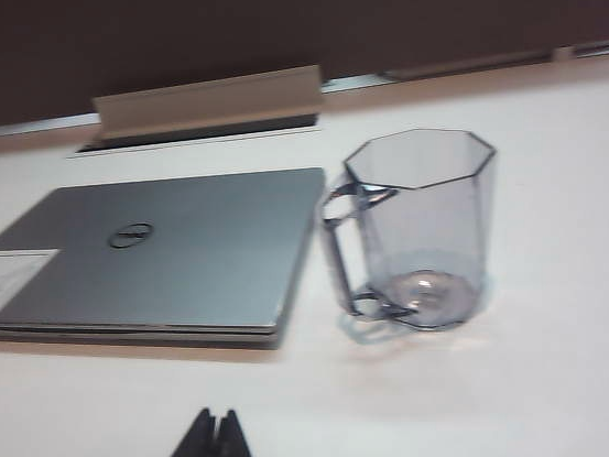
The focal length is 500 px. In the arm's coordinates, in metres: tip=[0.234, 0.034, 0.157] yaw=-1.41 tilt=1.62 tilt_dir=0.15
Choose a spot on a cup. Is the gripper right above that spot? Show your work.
Cup: pixel (421, 227)
Going straight down, the gripper lands: below the picture
Error right in the picture ≈ 0.079 m
Error up in the picture ≈ 0.178 m
Picture right, in the arm's axes = (cos(yaw), sin(yaw)) = (cos(-1.41), sin(-1.41)) = (0.160, -0.987)
Picture up, in the arm's axes = (-sin(yaw), cos(yaw)) = (0.987, 0.160)
Move = error right * picture right + error up * picture up = 0.079 * (0.160, -0.987) + 0.178 * (0.987, 0.160) = (0.188, -0.049) m
New position = tip + move = (0.234, 0.034) + (0.188, -0.049) = (0.422, -0.015) m
Length of the move = sqrt(0.188^2 + (-0.049)^2) = 0.194 m
Lined up (within 0.02 m)? 0.194 >= 0.02, so no
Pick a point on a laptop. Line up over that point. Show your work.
Laptop: pixel (144, 248)
Going straight down, the gripper lands: below the picture
Error right in the picture ≈ -0.122 m
Error up in the picture ≈ 0.300 m
Picture right, in the arm's axes = (cos(yaw), sin(yaw)) = (cos(-1.41), sin(-1.41)) = (0.160, -0.987)
Picture up, in the arm's axes = (-sin(yaw), cos(yaw)) = (0.987, 0.160)
Move = error right * picture right + error up * picture up = -0.122 * (0.160, -0.987) + 0.300 * (0.987, 0.160) = (0.277, 0.168) m
New position = tip + move = (0.234, 0.034) + (0.277, 0.168) = (0.511, 0.202) m
Length of the move = sqrt(0.277^2 + 0.168^2) = 0.324 m
Already lined up (within 0.02 m)? 0.324 >= 0.02, so no
